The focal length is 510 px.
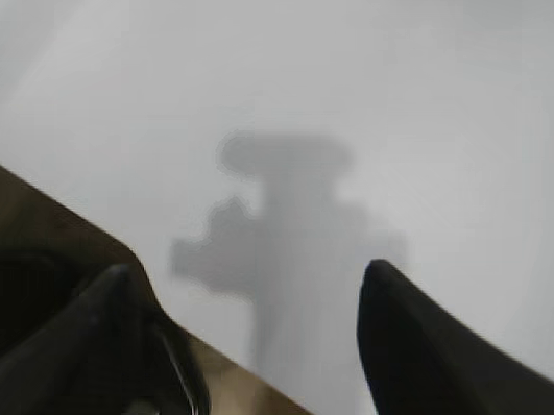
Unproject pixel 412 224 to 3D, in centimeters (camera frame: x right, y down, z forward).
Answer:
(8.9, 1.1, 34.2)

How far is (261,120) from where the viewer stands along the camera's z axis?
0.354m

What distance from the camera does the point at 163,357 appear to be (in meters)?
0.868

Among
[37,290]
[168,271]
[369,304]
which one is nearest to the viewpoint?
[369,304]

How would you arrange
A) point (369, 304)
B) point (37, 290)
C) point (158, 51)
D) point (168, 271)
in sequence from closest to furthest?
point (369, 304) < point (168, 271) < point (158, 51) < point (37, 290)

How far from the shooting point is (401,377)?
0.097m

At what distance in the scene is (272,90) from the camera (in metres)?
0.359

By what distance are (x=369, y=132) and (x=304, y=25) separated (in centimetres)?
9.4

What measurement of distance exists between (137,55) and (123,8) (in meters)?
0.039

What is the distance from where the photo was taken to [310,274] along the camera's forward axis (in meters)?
0.331

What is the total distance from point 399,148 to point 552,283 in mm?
129

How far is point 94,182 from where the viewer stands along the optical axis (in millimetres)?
337

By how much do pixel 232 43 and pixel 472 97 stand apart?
0.174m

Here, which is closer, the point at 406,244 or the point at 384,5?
the point at 406,244

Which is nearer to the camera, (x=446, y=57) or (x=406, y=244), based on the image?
(x=406, y=244)

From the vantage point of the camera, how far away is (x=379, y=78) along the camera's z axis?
0.366 metres

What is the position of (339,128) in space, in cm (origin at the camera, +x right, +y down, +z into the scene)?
(4.3, -5.5, 35.5)

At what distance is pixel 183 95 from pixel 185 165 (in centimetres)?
5.2

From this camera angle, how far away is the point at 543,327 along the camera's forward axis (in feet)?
1.087

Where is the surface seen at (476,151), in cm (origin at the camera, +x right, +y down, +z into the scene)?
(13.6, -3.8, 35.6)

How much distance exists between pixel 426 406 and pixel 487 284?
0.274 metres

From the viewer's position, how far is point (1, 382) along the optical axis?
7.3 cm
